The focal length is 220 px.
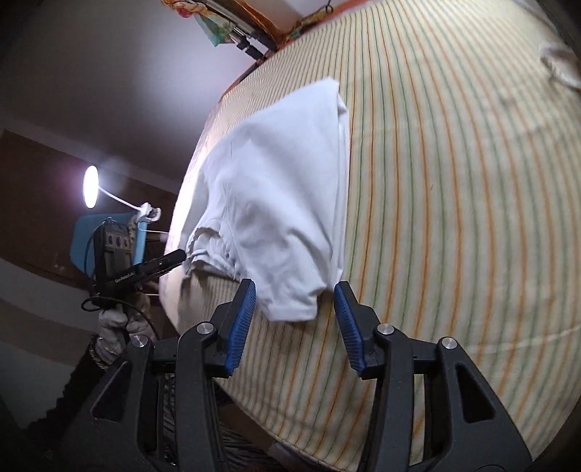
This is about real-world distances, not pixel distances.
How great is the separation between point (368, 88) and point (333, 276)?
6.08 inches

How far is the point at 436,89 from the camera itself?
108 mm

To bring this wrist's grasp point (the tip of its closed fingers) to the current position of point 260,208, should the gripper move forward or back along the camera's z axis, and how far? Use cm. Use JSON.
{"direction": "forward", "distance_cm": 2.6}

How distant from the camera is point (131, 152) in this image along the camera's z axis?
1.058 metres

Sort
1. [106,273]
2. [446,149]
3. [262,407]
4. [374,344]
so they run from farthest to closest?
[106,273] → [262,407] → [446,149] → [374,344]

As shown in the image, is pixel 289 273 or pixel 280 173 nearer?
pixel 289 273

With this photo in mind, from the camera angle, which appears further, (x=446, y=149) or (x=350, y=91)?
(x=350, y=91)

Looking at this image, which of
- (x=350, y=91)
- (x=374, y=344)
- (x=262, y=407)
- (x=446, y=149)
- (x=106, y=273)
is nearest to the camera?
(x=374, y=344)

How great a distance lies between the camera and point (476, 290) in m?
0.074

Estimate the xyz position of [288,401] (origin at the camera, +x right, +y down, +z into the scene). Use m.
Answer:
(-0.004, 0.122, 0.126)

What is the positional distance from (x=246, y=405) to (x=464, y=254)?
7.98 inches

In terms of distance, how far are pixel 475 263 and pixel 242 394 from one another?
0.203 meters

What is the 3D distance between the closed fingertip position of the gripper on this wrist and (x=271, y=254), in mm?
31

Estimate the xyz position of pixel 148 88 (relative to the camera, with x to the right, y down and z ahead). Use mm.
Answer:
(-517, -506, 547)

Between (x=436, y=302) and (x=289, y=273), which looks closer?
(x=436, y=302)

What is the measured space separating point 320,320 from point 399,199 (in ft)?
0.286

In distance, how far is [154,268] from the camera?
0.265 meters

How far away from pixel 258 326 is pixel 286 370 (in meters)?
0.044

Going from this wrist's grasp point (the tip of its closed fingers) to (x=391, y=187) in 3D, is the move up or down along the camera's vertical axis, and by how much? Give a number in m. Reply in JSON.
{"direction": "up", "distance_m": 0.062}

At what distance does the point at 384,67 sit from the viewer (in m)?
0.147

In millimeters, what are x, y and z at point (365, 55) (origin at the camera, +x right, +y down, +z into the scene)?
(73, -178, 167)

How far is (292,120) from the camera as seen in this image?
168 millimetres

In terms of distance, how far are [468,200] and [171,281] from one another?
0.421m

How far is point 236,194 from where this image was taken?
179 millimetres

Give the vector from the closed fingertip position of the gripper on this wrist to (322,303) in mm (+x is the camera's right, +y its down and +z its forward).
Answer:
(17, 9, 5)

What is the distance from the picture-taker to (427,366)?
63mm

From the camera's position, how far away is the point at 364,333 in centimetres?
7.7
